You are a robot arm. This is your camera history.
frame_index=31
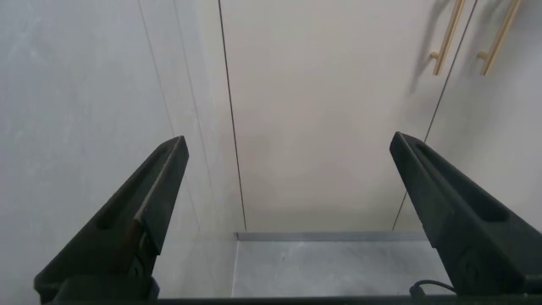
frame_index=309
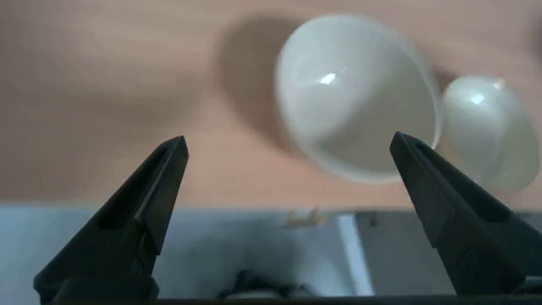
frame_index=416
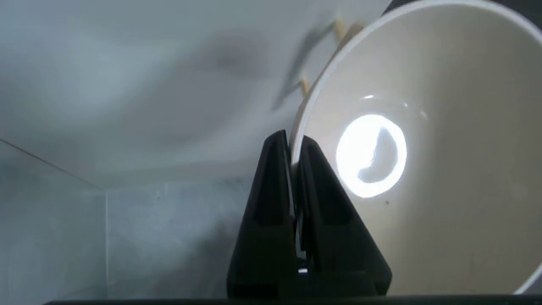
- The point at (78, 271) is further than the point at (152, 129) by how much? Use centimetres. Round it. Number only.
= 23
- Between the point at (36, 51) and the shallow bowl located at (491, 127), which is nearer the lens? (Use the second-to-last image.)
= point at (36, 51)
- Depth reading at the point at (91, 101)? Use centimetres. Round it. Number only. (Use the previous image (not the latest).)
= 19
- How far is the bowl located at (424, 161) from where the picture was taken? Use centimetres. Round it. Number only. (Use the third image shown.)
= 16
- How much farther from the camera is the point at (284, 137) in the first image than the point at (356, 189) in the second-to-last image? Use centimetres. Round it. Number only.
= 32
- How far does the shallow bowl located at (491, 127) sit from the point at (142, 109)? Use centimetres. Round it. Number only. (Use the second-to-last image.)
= 34
